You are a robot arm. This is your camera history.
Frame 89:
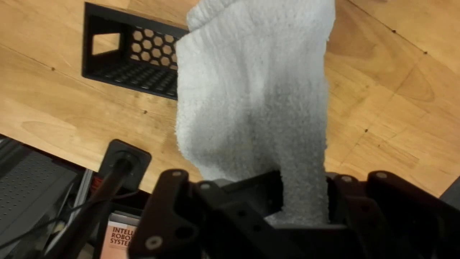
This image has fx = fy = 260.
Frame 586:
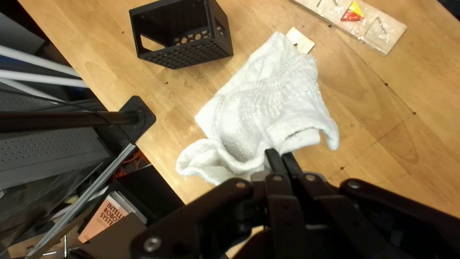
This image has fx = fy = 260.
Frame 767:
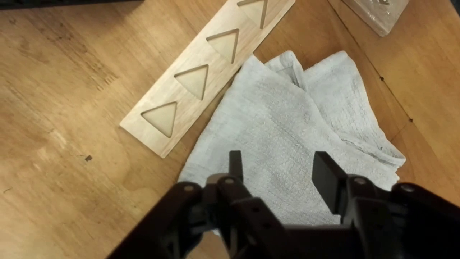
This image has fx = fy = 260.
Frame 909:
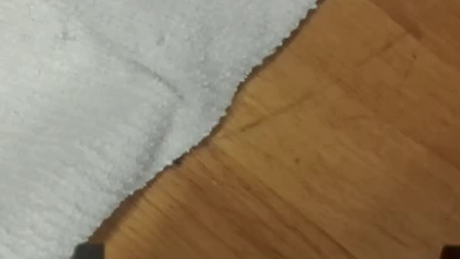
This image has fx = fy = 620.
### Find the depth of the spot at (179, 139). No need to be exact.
245mm

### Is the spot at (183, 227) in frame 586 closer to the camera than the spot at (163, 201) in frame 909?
yes

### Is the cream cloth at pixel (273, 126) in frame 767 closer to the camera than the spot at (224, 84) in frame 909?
no

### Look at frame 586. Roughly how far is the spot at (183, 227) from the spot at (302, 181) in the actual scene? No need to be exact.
61mm

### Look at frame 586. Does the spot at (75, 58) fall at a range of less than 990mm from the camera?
yes

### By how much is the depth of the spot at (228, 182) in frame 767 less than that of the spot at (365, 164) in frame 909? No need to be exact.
131mm

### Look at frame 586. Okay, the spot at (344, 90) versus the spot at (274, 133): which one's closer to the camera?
the spot at (274, 133)

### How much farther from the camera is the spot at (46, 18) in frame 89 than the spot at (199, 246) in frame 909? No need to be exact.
138mm

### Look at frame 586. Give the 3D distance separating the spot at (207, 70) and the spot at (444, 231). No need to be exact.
494mm

